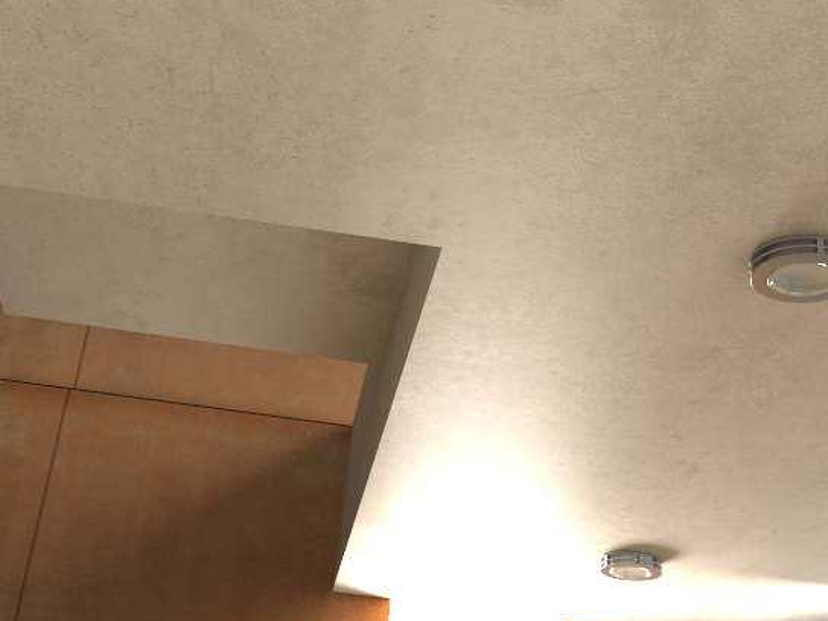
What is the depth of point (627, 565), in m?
3.856
